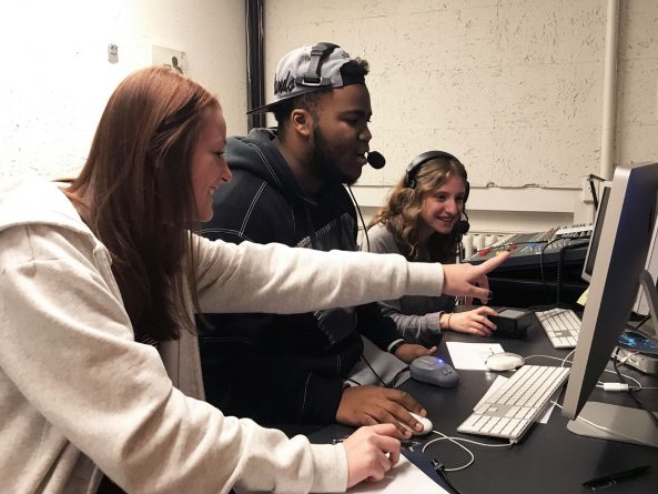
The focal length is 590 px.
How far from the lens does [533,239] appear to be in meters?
2.31

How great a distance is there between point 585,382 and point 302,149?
0.86 meters

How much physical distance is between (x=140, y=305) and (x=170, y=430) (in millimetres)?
260

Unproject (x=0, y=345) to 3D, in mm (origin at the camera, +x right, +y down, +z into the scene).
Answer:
(-360, 108, 668)

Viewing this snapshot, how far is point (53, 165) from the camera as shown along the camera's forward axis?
2.55 m

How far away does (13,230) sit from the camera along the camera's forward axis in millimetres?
672

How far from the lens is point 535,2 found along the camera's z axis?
2944 millimetres

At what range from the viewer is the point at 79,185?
0.87m

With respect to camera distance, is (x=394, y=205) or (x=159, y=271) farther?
(x=394, y=205)

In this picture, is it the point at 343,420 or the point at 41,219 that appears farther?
the point at 343,420

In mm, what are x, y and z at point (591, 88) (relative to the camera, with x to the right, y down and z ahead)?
(1318, -795, 2872)

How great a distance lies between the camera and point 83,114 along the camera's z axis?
265 cm

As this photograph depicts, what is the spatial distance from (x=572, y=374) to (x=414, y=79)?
105 inches

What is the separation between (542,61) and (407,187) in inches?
53.5

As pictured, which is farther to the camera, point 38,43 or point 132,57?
point 132,57

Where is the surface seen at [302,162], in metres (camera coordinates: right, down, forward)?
(-0.06, -0.21, 1.45)

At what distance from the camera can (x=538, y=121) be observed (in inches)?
118

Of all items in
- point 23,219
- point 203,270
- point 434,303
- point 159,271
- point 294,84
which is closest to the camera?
point 23,219

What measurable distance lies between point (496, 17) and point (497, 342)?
6.96 ft

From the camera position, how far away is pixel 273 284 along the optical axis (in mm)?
1132

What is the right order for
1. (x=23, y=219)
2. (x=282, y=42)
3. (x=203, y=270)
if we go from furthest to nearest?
1. (x=282, y=42)
2. (x=203, y=270)
3. (x=23, y=219)

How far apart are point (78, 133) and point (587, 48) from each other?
2.45m

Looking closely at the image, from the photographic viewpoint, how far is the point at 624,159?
285cm
